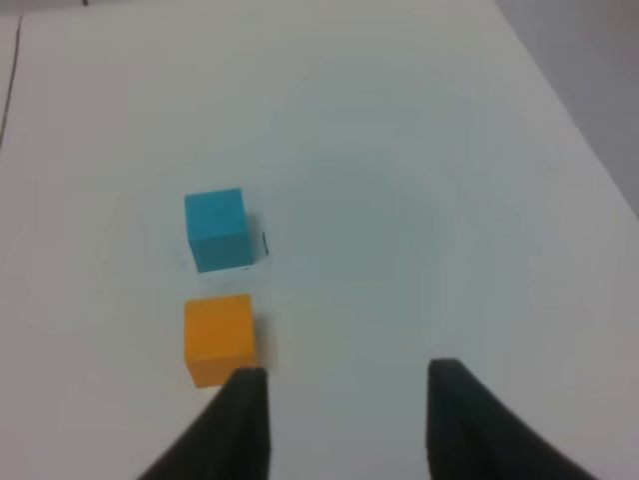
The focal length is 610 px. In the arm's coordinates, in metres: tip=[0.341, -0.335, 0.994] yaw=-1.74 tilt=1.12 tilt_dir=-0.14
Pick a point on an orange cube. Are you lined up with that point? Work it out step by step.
Orange cube: at (218, 324)
Spot straight below the gripper: below the picture
Offset right in the picture ≈ -0.069 m
Offset up in the picture ≈ 0.148 m
Picture right, in the arm's axes = (cos(yaw), sin(yaw)) = (cos(-1.74), sin(-1.74)) = (-0.168, -0.986)
Picture up, in the arm's axes = (-sin(yaw), cos(yaw)) = (0.986, -0.168)
Move = offset right × picture right + offset up × picture up = -0.069 × (-0.168, -0.986) + 0.148 × (0.986, -0.168) = (0.158, 0.043) m
New position = tip + move = (0.341, -0.335) + (0.158, 0.043) = (0.499, -0.292) m
Distance to move = √(0.158² + 0.043²) = 0.164 m
Lined up (within 0.02 m)? 0.164 ≥ 0.02, so no
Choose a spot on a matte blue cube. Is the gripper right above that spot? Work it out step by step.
Matte blue cube: at (218, 234)
Spot straight below the gripper: below the picture
Offset right in the picture ≈ -0.074 m
Offset up in the picture ≈ 0.214 m
Picture right, in the arm's axes = (cos(yaw), sin(yaw)) = (cos(-1.74), sin(-1.74)) = (-0.168, -0.986)
Picture up, in the arm's axes = (-sin(yaw), cos(yaw)) = (0.986, -0.168)
Move = offset right × picture right + offset up × picture up = -0.074 × (-0.168, -0.986) + 0.214 × (0.986, -0.168) = (0.223, 0.037) m
New position = tip + move = (0.341, -0.335) + (0.223, 0.037) = (0.564, -0.298) m
Distance to move = √(0.223² + 0.037²) = 0.226 m
Lined up (within 0.02 m)? 0.226 ≥ 0.02, so no
